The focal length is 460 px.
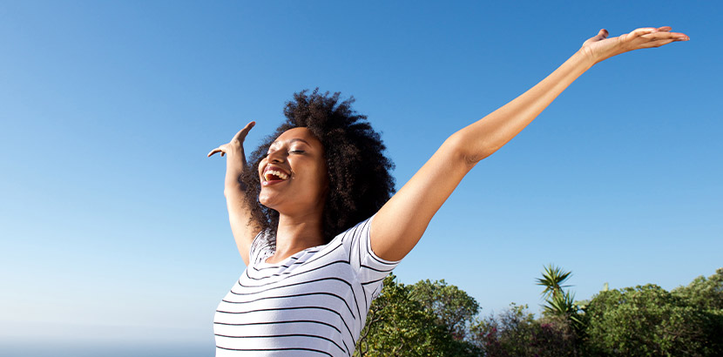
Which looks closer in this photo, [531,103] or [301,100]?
[531,103]

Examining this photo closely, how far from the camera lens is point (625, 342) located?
2052 centimetres

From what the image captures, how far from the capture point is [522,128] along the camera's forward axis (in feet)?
4.63

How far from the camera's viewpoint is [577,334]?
2345 cm

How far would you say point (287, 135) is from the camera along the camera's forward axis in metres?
2.25

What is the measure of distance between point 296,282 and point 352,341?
0.35 meters

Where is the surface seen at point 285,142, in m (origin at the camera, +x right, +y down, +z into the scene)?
(-0.37, -0.17, 2.21)

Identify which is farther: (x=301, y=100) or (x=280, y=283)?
(x=301, y=100)

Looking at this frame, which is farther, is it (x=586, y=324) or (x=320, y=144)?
(x=586, y=324)

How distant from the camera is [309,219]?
7.14ft

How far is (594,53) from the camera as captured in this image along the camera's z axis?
146cm

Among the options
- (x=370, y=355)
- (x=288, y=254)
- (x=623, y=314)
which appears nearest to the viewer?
(x=288, y=254)

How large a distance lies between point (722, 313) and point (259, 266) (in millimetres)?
25739

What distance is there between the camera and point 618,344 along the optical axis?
2083cm

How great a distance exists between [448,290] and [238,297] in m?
25.2

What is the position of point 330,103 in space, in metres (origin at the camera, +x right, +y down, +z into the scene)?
(-0.17, -0.41, 2.51)

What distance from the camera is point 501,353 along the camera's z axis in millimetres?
22672

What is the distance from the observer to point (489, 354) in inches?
902

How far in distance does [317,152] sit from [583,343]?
25.2m

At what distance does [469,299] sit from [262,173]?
2535 centimetres

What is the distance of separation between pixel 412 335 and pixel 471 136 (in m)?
14.9

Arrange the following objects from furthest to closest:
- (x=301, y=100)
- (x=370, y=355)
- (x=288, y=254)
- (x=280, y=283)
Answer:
1. (x=370, y=355)
2. (x=301, y=100)
3. (x=288, y=254)
4. (x=280, y=283)

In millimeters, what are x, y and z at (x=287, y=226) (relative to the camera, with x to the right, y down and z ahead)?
(-357, 231, 2188)
